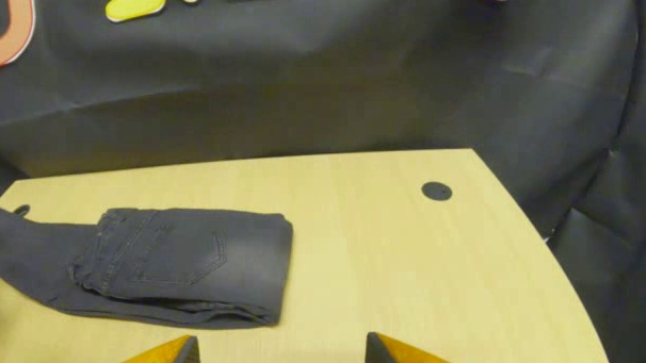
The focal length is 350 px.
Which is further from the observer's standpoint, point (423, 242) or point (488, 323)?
point (423, 242)

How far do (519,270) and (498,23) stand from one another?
0.481m

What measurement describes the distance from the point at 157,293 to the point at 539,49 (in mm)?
804

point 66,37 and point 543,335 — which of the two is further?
point 66,37

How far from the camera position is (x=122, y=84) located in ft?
1.764

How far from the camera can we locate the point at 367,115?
639 mm

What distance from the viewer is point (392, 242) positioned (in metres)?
0.488

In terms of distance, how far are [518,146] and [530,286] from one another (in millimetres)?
415

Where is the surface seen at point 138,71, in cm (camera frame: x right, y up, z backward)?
(-32.7, 23.4, -52.8)

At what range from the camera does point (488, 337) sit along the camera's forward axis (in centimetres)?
33.5

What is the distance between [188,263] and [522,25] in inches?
28.85

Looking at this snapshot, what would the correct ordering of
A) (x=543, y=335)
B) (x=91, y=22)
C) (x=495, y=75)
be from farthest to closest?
(x=495, y=75) > (x=91, y=22) > (x=543, y=335)

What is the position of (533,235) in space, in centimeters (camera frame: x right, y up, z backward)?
(34.8, -9.2, -47.9)

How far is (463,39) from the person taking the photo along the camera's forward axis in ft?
1.770

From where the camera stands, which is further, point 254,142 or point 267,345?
point 254,142

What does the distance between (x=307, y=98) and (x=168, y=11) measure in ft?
1.007

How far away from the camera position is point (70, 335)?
0.316 metres

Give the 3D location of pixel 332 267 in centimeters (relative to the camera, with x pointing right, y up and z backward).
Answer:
(1.4, -13.1, -44.7)

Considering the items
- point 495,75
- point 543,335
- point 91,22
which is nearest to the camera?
point 543,335

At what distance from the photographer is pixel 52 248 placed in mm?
432

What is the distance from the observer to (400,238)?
19.39 inches

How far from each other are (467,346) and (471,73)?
52.5 cm

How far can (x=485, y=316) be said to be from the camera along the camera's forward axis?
0.364 m
